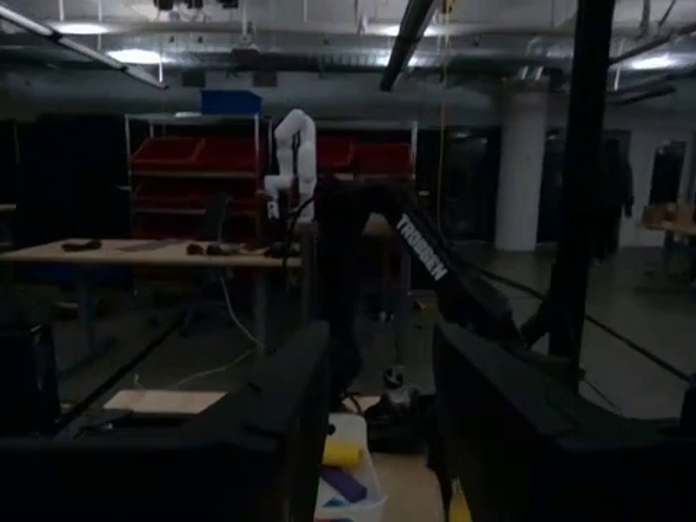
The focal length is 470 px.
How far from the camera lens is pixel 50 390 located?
223.4cm

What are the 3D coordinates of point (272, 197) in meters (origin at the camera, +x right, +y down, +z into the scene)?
(-0.424, -0.357, 2.635)

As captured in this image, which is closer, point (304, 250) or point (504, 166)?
point (304, 250)

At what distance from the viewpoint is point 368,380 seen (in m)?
2.764

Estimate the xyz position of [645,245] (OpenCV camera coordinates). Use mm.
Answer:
(3258, -175, 5137)

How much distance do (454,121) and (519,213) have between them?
116.8 centimetres

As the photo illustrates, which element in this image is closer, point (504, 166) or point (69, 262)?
point (69, 262)

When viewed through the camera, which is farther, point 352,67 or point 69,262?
point 352,67

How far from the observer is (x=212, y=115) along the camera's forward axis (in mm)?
3691

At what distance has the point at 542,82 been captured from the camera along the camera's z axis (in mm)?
4785

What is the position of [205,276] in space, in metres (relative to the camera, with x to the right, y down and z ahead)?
(-1.111, 0.124, 3.654)

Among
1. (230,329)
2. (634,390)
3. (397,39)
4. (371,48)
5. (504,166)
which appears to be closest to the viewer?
(634,390)

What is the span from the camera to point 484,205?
493.4cm

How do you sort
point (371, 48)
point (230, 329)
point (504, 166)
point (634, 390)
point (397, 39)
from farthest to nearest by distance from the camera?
point (504, 166) → point (371, 48) → point (397, 39) → point (230, 329) → point (634, 390)

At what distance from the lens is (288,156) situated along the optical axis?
100.86 inches

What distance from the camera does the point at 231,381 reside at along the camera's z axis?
8.795 feet

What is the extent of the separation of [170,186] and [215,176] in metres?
0.373

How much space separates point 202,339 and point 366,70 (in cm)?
310.3

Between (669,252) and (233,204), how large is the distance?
4402mm

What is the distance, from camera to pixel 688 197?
4869 millimetres

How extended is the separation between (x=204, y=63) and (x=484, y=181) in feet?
10.042

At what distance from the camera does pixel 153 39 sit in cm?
430.7

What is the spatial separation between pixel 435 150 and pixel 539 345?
3886 mm
